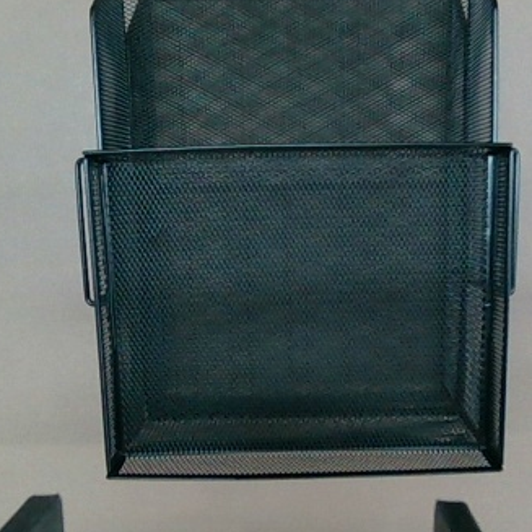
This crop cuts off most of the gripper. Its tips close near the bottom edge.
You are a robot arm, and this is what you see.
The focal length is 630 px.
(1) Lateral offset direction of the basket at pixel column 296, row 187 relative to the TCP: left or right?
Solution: Right
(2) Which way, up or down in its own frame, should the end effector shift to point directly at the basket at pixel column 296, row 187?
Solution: Up
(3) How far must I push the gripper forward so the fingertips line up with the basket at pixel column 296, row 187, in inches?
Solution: 14.2 in
